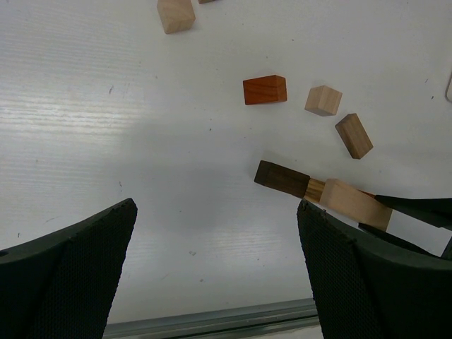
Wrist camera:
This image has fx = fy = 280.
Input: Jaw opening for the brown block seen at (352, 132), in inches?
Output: 1.3 in
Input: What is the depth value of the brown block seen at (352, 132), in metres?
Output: 0.379 m
